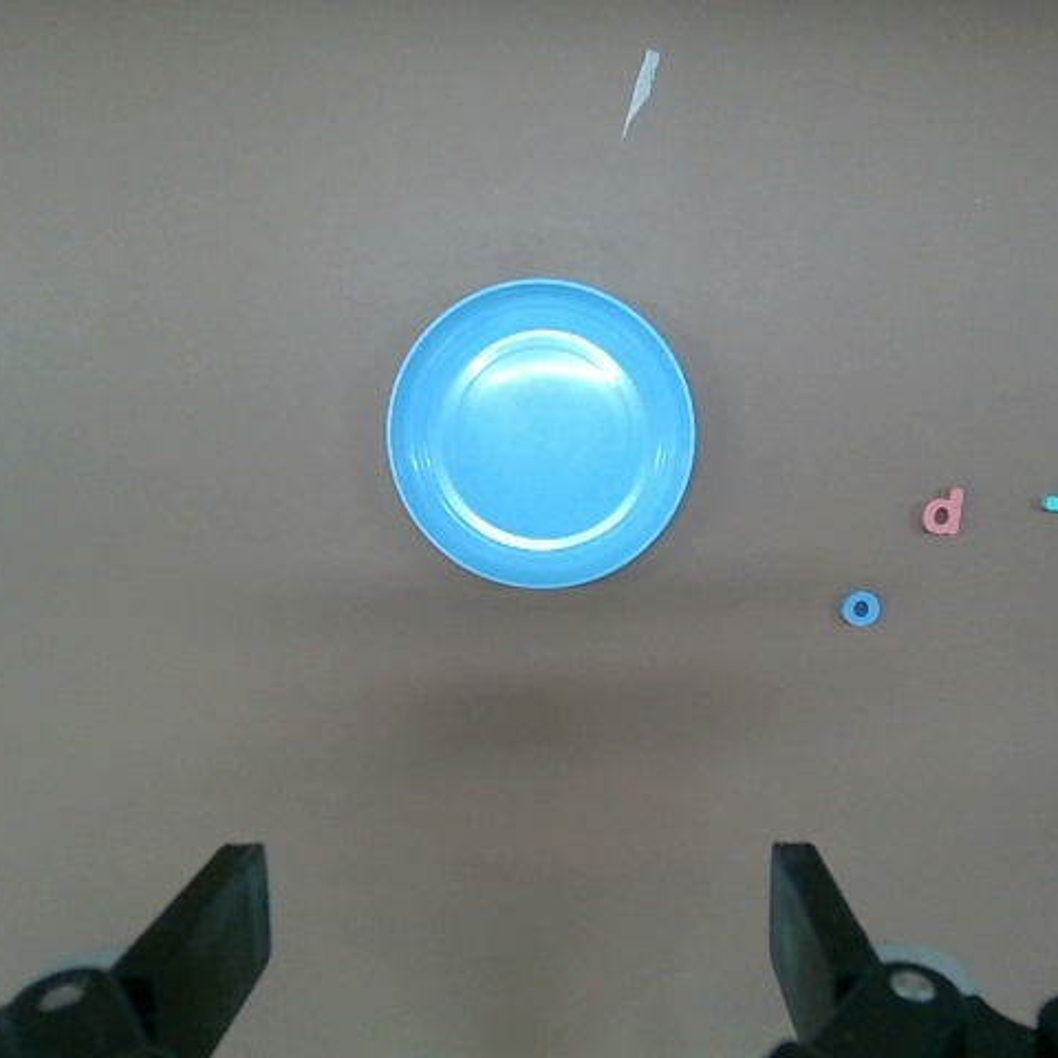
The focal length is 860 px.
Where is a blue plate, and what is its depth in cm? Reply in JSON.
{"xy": [543, 433], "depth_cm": 56.7}
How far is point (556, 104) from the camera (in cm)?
53.9
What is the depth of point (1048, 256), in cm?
55.5
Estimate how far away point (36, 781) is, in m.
0.61
